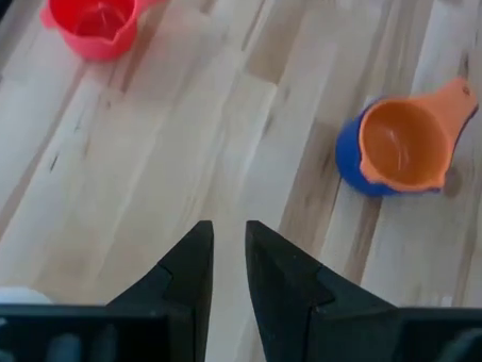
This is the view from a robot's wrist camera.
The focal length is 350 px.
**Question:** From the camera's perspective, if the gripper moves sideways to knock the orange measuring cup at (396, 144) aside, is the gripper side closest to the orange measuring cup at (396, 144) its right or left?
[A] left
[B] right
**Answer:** [B] right

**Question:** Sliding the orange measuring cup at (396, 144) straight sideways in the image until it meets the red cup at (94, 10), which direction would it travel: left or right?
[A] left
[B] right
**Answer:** [A] left

